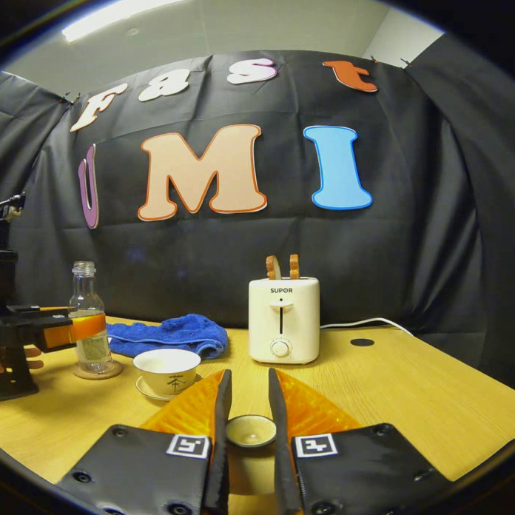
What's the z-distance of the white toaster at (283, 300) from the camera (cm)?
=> 38.5 cm.
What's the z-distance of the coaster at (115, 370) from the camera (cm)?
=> 32.2 cm.
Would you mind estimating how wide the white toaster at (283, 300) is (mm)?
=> 124 mm.
